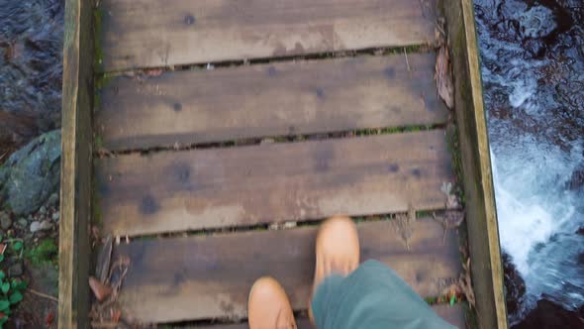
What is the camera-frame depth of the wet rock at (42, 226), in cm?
278.3
